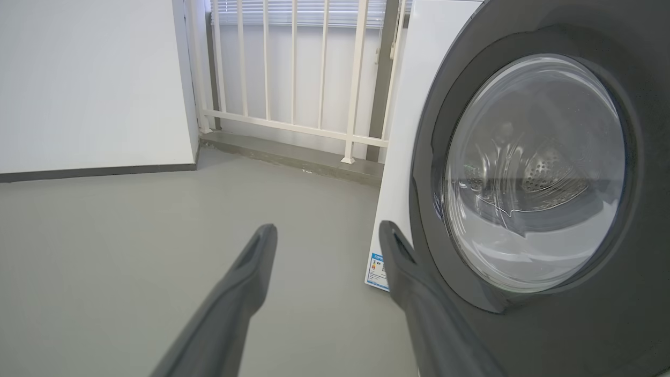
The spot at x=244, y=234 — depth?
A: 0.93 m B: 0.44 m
A
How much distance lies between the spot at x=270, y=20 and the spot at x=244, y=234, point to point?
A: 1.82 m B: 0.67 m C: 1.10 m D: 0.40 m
C
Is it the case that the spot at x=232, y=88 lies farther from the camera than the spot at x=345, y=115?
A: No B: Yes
B
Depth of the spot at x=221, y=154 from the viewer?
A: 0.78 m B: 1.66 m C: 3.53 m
B
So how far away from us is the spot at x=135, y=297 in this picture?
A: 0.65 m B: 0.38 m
A
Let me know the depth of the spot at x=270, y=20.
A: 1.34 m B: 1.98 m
A
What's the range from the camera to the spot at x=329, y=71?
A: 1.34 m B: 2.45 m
A
